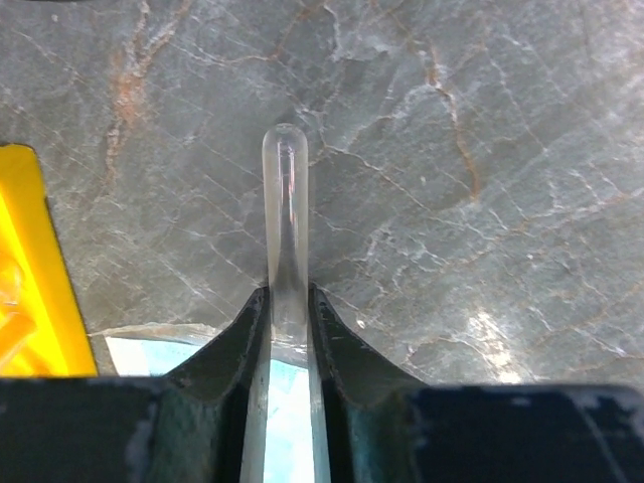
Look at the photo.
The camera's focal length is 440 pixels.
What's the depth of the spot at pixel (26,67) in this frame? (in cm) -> 12.2
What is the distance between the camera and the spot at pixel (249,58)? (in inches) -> 4.4
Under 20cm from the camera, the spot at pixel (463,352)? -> Yes.
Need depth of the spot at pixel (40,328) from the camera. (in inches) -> 6.5
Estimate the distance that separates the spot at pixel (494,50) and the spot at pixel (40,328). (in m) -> 0.182
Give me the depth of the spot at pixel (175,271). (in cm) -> 15.6
